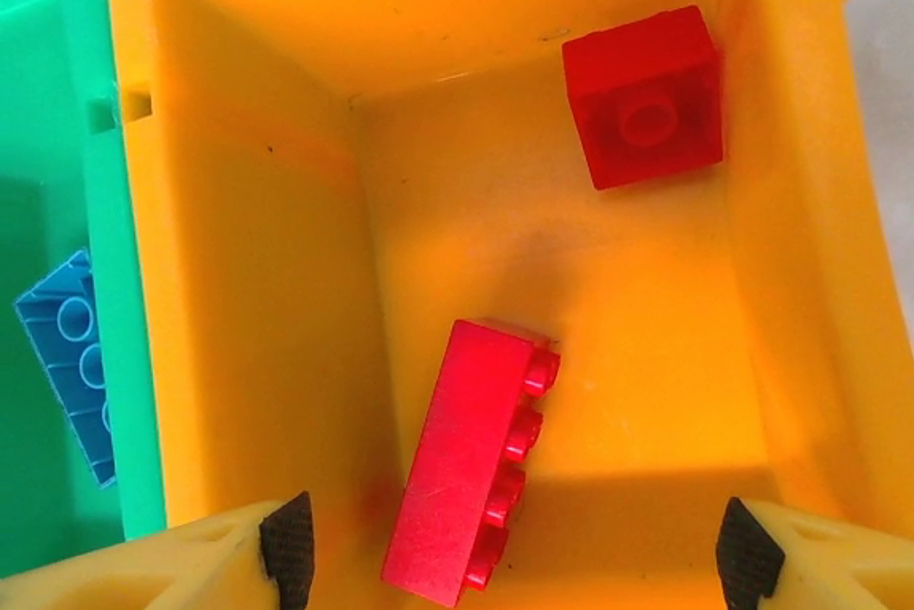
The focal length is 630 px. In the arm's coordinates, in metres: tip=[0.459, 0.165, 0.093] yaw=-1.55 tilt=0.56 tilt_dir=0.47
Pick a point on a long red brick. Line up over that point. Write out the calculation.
Long red brick: at (470, 464)
Where the gripper would land: (589, 440)
Error right in the picture ≈ -0.022 m
Error up in the picture ≈ -0.001 m
Picture right, in the arm's axes = (cos(yaw), sin(yaw)) = (cos(-1.55), sin(-1.55)) = (0.021, -1.000)
Picture up, in the arm's axes = (-sin(yaw), cos(yaw)) = (1.000, 0.021)
Move = error right × picture right + error up × picture up = -0.022 × (0.021, -1.000) + (-0.001) × (1.000, 0.021) = (-0.001, 0.022) m
Goal = tip + move = (0.459, 0.165) + (-0.001, 0.022) = (0.458, 0.187) m
Length of the move = √((-0.001)² + 0.022²) = 0.022 m
Lined up before moving (within 0.02 m)? 0.022 ≥ 0.02, so no
